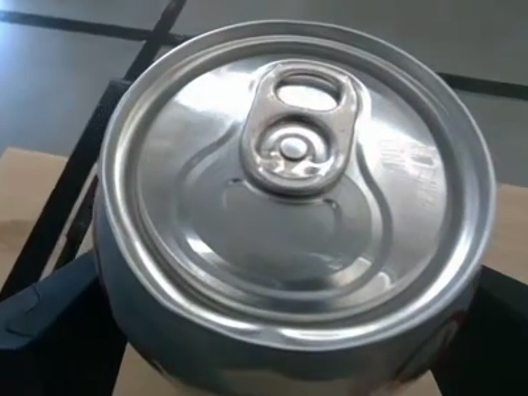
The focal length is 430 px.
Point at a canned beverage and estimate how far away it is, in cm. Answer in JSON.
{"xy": [295, 201], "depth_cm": 7.3}
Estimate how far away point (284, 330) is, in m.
0.07
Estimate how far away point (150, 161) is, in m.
0.08
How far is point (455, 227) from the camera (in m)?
0.07
